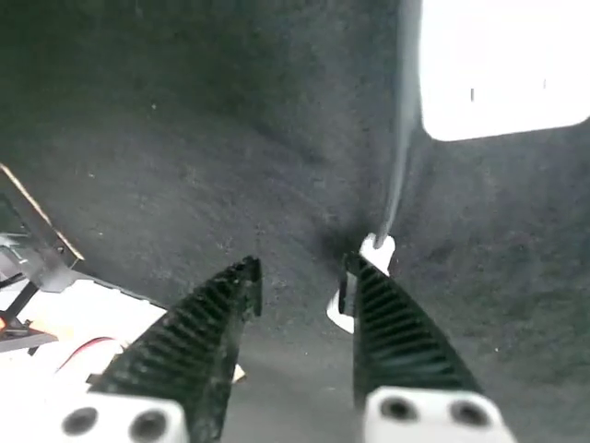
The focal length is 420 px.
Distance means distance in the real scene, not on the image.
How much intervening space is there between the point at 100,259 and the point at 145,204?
0.049m

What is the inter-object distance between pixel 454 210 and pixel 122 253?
5.14 inches

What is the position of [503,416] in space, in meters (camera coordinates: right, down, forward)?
(0.102, 0.096, 0.200)

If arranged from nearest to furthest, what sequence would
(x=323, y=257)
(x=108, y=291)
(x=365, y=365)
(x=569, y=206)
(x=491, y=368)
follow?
(x=365, y=365)
(x=569, y=206)
(x=323, y=257)
(x=491, y=368)
(x=108, y=291)

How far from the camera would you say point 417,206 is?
4.95 inches

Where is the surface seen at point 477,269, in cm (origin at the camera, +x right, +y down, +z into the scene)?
(6.2, 1.8, 13.8)

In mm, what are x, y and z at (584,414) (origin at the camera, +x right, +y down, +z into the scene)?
(131, 89, 184)

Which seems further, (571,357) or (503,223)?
(571,357)

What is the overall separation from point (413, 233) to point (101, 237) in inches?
4.81

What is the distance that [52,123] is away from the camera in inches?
5.28

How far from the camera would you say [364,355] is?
0.300 feet

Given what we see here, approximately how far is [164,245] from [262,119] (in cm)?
7.6

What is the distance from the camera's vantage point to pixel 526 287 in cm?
13.9

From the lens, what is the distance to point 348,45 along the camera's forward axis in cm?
9.8

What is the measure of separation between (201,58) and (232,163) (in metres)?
0.033

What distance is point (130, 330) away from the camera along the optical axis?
227mm

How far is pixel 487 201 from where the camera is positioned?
0.391 ft

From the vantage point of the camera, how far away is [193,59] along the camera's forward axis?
0.109 meters

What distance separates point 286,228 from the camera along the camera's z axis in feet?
0.474

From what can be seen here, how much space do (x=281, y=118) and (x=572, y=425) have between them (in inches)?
7.81

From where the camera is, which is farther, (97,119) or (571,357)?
(571,357)

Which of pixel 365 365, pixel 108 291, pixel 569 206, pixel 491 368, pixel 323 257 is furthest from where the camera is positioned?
pixel 108 291

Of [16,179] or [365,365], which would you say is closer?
[365,365]
